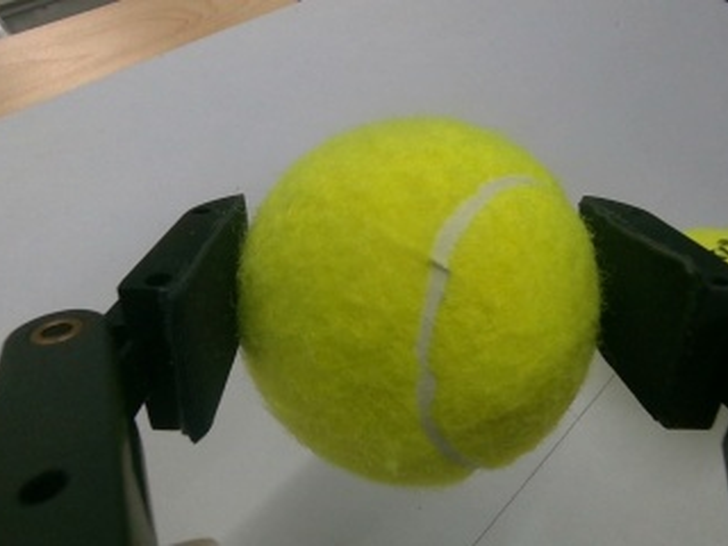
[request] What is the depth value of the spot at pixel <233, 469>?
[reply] 17.7 centimeters
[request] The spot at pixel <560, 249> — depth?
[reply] 8.2 centimeters
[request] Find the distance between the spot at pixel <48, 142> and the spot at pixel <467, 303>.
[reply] 25.9 centimeters
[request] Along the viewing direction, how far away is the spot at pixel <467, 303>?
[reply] 7.6 centimeters
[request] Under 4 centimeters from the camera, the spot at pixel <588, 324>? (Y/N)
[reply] N
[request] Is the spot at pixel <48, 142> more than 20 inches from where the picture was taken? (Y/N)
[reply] N
